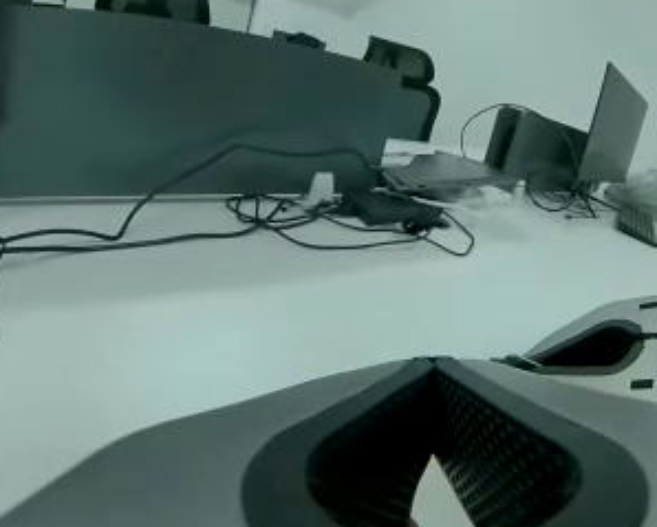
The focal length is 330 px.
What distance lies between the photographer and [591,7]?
1060 mm

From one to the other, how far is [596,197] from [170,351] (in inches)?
58.66

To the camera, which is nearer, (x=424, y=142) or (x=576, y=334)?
(x=576, y=334)

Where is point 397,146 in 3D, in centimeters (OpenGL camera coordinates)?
(25.1, 44.1, -118.7)

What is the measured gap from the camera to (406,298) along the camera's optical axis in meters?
0.404

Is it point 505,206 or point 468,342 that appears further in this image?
point 505,206

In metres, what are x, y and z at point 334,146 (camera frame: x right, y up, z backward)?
(0.004, 0.197, -0.550)

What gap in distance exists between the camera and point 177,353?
29.6cm

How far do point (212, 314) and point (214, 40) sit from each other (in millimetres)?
342

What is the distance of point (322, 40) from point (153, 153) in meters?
3.560

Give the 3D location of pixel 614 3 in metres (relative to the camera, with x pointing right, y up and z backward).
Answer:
(1.415, 1.324, -0.948)

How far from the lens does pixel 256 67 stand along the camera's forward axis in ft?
1.413

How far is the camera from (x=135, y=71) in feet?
1.244

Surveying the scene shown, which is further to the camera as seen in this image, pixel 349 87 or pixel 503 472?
pixel 349 87

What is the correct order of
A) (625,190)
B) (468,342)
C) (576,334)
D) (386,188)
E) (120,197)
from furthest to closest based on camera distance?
(625,190)
(386,188)
(120,197)
(468,342)
(576,334)

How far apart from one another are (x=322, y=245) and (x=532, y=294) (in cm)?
31.6

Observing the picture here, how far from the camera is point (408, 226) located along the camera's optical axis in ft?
1.626

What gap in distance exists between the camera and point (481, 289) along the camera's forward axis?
0.435 m

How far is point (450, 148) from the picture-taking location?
1357 millimetres

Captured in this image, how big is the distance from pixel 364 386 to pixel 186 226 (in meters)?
0.427

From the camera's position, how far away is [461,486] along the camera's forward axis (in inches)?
3.78

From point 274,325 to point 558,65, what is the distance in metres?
2.008

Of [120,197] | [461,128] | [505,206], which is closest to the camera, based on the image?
[120,197]
